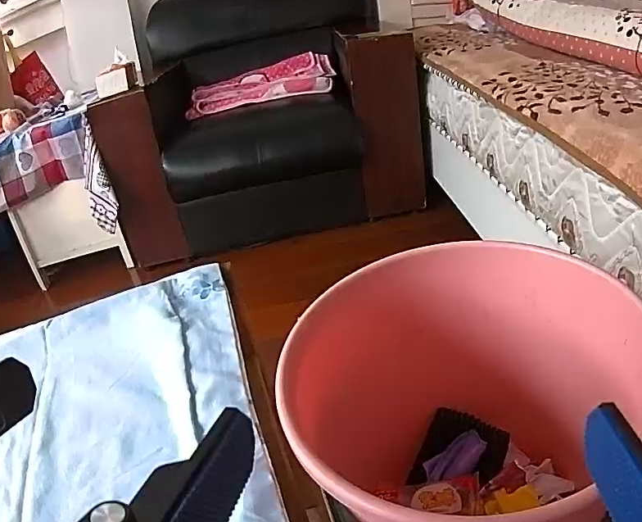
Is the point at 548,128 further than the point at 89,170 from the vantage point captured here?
No

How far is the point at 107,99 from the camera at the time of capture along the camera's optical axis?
123.3 centimetres

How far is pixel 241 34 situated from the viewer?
164.2cm

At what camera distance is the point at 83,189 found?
1.414m

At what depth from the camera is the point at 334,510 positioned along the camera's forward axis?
1.432ft

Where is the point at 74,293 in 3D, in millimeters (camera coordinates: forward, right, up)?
(1517, -816, -97)

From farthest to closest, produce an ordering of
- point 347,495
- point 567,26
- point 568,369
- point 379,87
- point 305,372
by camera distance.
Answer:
1. point 379,87
2. point 567,26
3. point 568,369
4. point 305,372
5. point 347,495

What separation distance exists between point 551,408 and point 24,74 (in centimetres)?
216.0

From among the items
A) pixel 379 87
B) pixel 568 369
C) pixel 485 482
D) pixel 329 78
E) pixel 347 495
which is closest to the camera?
pixel 347 495

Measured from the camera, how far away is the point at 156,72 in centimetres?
150.5

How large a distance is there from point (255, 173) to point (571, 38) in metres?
0.867

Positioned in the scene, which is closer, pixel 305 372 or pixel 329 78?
pixel 305 372

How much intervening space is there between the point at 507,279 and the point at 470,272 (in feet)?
0.091

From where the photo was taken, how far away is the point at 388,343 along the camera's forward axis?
370 mm

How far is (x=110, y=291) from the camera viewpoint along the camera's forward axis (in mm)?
1485

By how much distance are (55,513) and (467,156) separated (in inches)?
42.08

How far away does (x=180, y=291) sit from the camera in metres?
0.420

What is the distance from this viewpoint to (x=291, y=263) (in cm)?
138.6

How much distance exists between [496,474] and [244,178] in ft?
3.693

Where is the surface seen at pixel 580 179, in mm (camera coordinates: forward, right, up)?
(640, 363, 119)

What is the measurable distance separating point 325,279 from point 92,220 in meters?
0.780

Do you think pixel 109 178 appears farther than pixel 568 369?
Yes

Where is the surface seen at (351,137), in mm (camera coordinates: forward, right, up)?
(1344, 77, 335)
